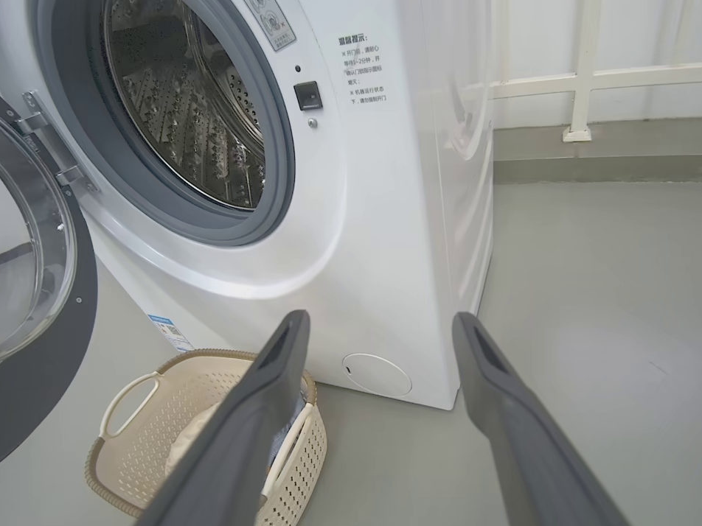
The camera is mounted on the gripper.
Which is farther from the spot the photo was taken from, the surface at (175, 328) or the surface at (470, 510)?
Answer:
the surface at (175, 328)
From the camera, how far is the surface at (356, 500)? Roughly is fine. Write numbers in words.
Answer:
forty-six centimetres
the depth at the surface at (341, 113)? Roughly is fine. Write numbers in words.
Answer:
twenty-seven centimetres
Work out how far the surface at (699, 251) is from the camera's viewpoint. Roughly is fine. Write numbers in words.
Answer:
sixty-one centimetres
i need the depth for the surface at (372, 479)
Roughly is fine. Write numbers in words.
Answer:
forty-eight centimetres
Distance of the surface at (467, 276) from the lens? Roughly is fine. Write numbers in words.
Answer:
fifty centimetres
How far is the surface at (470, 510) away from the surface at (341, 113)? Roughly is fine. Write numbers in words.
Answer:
forty-six centimetres
